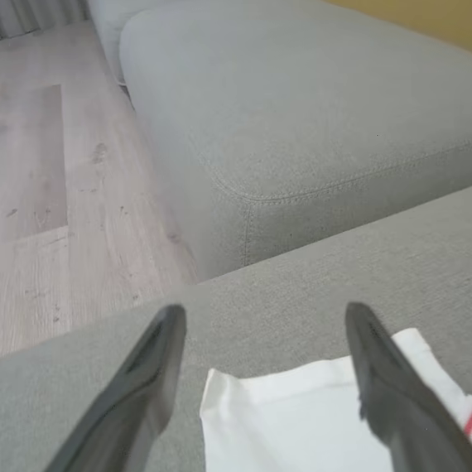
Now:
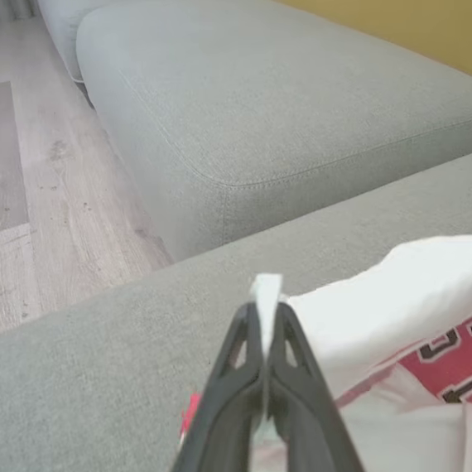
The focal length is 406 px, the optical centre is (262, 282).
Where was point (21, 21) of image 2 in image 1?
[75, 24]
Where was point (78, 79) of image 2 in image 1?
[121, 83]
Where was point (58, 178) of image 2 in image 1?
[98, 181]
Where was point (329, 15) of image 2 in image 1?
[376, 12]
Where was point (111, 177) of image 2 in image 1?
[148, 181]
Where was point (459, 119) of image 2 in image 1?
out of view
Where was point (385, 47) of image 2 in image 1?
[434, 46]
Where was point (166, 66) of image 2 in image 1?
[200, 70]
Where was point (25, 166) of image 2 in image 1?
[68, 168]
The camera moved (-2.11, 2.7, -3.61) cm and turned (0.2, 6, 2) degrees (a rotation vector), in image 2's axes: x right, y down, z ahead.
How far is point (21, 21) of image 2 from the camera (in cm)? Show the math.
Match in image 1: (75, 24)
Lens distortion: too large to triangulate
Depth ≈ 263.4 cm
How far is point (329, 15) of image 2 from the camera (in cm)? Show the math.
Match in image 1: (376, 12)
Lens distortion: too large to triangulate
Depth ≈ 102.7 cm
